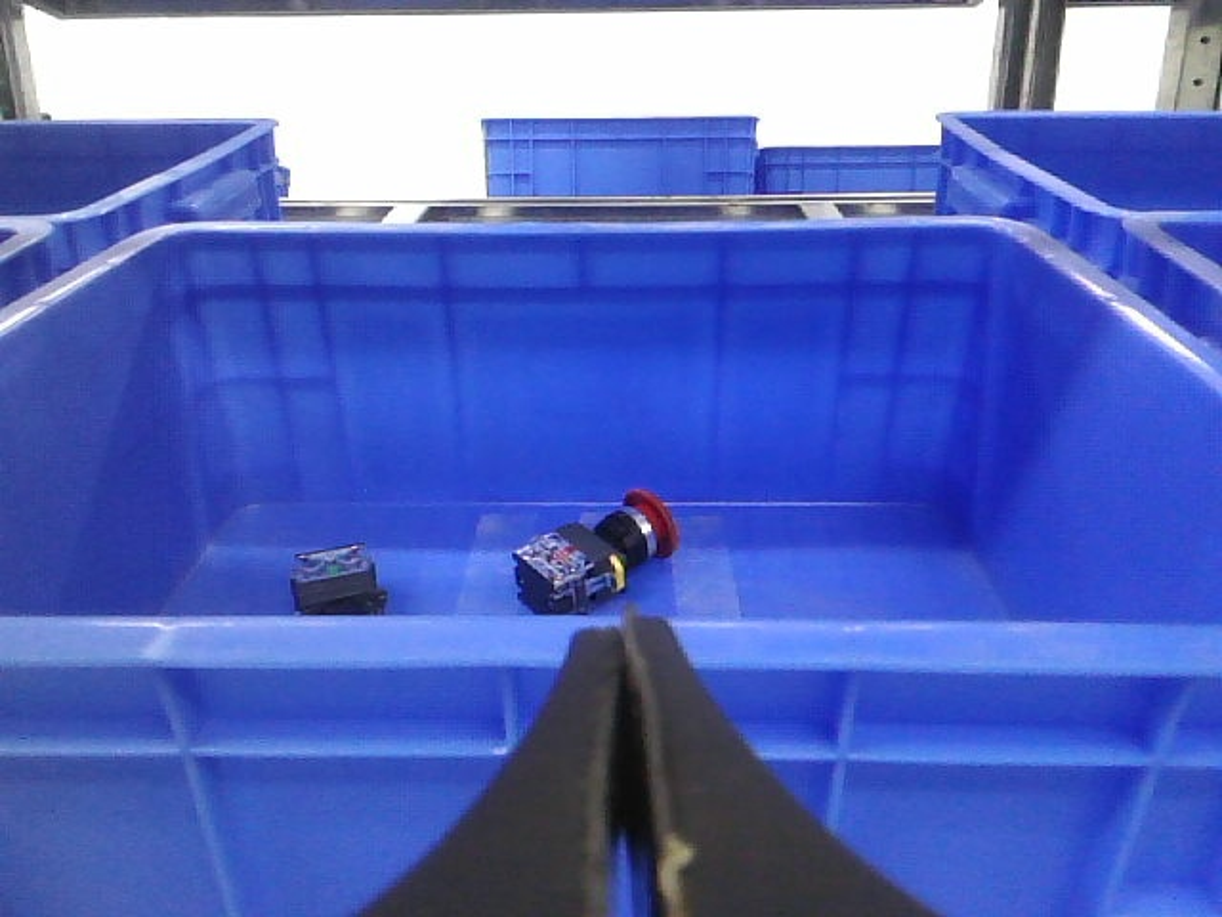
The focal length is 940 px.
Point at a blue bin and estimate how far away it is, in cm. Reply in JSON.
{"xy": [554, 157], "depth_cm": 150.0}
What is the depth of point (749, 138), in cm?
149.7
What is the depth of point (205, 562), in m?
0.486
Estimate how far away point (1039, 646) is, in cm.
18.3
